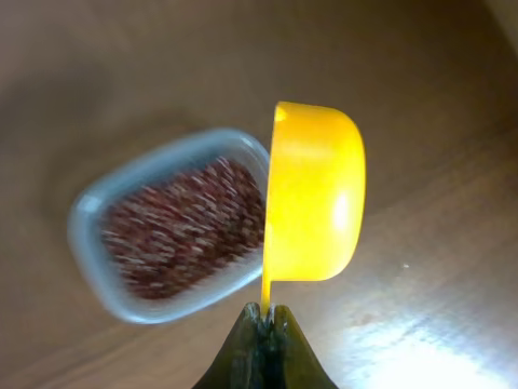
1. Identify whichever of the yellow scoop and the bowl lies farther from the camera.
The bowl.
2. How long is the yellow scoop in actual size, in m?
0.052 m.
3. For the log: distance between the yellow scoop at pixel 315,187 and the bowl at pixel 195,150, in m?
0.204 m.
